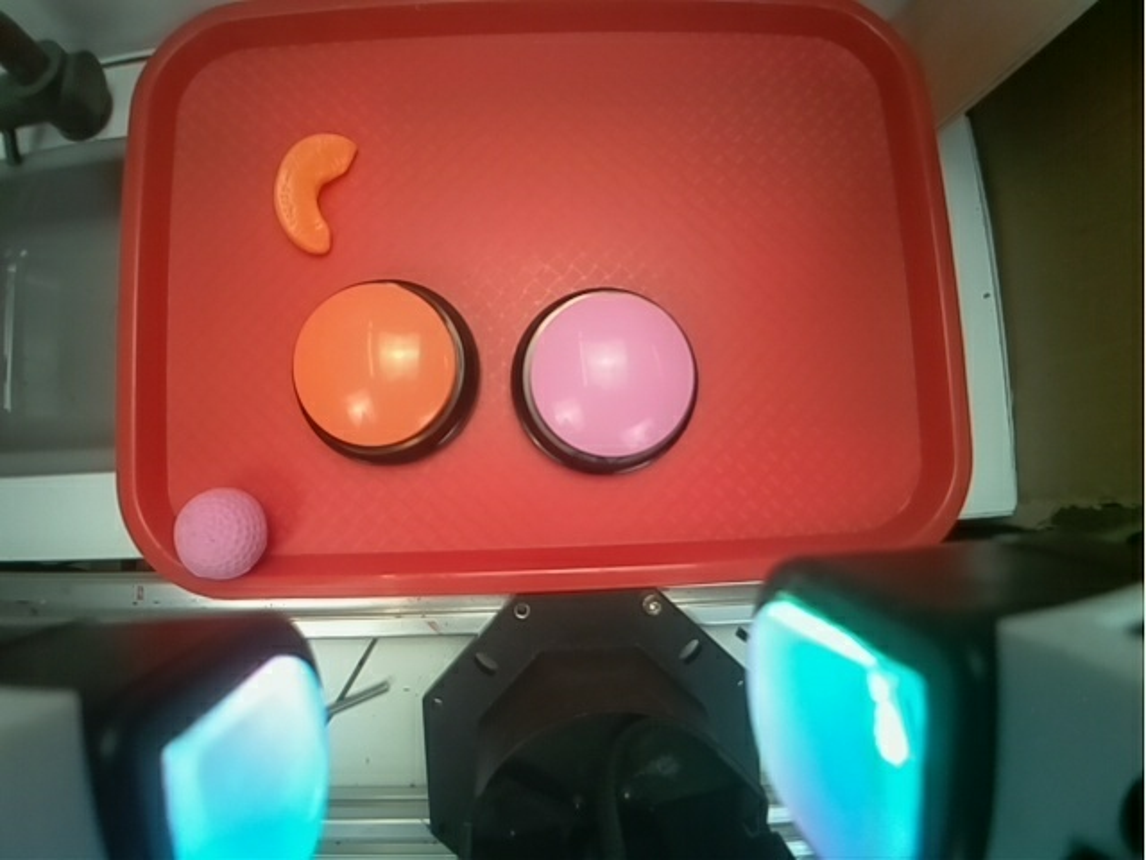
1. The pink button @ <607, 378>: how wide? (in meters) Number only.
0.080
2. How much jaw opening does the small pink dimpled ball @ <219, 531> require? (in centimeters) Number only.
3.9
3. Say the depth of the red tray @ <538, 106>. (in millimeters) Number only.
298
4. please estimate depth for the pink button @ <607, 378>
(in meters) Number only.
0.253
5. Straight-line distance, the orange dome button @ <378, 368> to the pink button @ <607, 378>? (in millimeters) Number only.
97
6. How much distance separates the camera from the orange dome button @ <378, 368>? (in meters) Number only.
0.250
